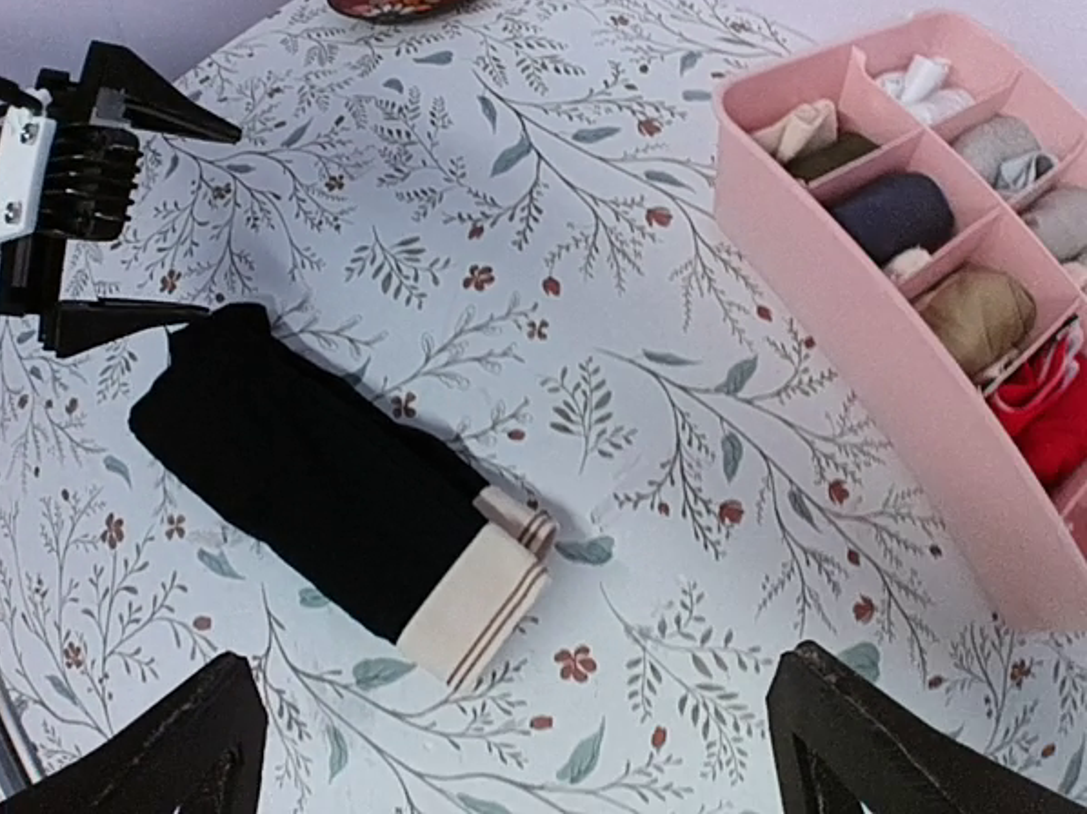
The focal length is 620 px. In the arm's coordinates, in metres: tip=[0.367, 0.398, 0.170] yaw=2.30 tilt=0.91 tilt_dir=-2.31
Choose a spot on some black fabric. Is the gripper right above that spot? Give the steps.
Black fabric: pixel (280, 451)
Where the gripper would land: (568, 671)
Error right in the image: about -0.131 m
Error up in the image: about 0.098 m
Image right, in the arm's axes = (cos(yaw), sin(yaw)) = (cos(2.30), sin(2.30)) = (-0.666, 0.746)
Image up, in the arm's axes = (-sin(yaw), cos(yaw)) = (-0.746, -0.666)
Move = error right * image right + error up * image up = -0.131 * (-0.666, 0.746) + 0.098 * (-0.746, -0.666) = (0.014, -0.163) m
Goal = tip + move = (0.367, 0.398) + (0.014, -0.163) = (0.381, 0.235) m
Length of the move = sqrt(0.014^2 + (-0.163)^2) = 0.164 m
Lined up (within 0.02 m)? 0.164 >= 0.02, so no
